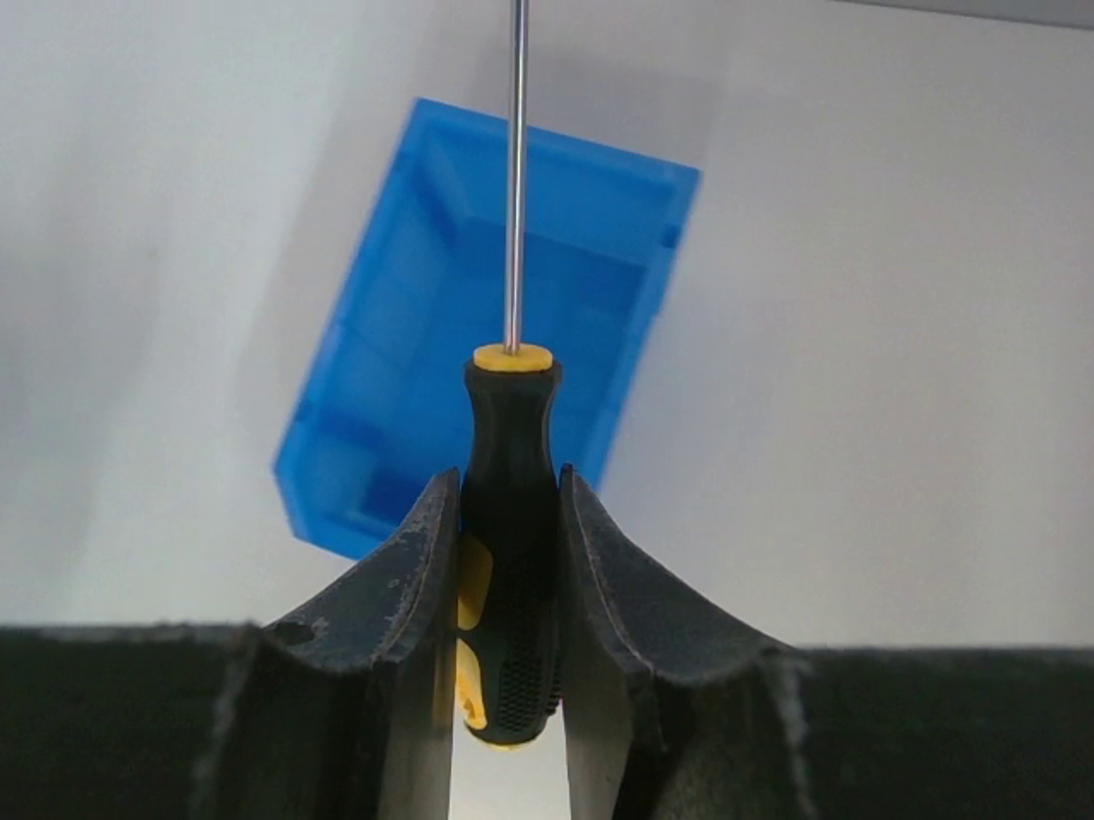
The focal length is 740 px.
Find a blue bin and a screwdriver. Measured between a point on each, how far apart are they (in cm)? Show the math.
Blue bin: at (378, 431), depth ≈ 44.8 cm
Screwdriver: at (510, 374), depth ≈ 12.9 cm
Offset across the image ≈ 8.6 cm
Depth offset = 44.8 − 12.9 = 31.9 cm
Distance = √(offset across the image² + depth offset²) = √(8.6² + 31.9²) = 33.0 cm
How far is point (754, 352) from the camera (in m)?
0.447
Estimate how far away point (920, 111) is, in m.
0.461
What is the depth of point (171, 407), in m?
0.487
